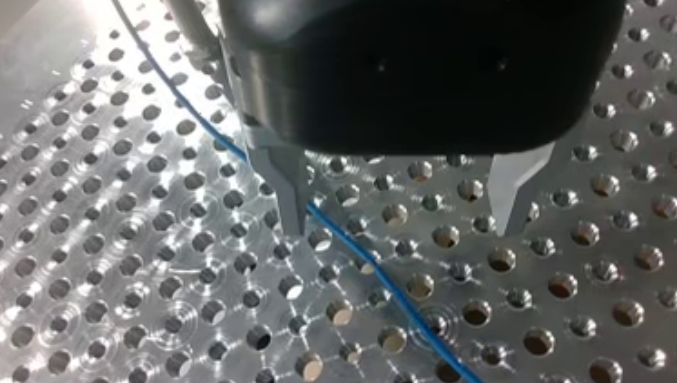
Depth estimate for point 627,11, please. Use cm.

21.9

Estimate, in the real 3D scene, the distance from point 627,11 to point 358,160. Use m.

0.124

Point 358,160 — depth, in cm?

21.1

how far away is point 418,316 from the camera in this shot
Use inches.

7.0

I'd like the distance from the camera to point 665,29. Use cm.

21.2

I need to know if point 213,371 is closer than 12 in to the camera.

yes

